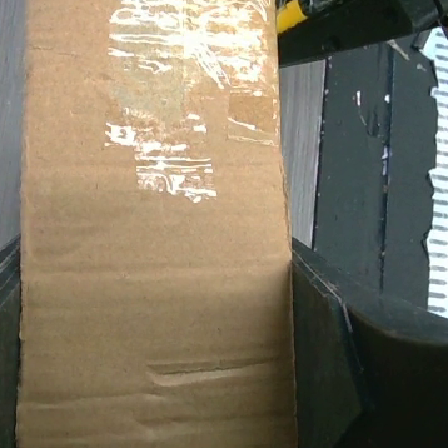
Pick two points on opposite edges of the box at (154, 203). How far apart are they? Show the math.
Actual size ≈ 5.7 cm
Endpoints: (23, 203), (285, 203)
Apparent size = 285 − 23 = 262 px
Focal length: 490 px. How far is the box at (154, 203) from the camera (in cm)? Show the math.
Distance = focal length × actual size ÷ apparent size = 490 × 5.7 ÷ 262 = 10.7 cm
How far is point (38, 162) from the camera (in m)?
0.104
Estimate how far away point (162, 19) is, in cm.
11.2
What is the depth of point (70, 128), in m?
0.106
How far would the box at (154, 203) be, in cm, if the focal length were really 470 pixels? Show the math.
Distance = focal length × actual size ÷ apparent size = 470 × 5.7 ÷ 262 = 10.2 cm
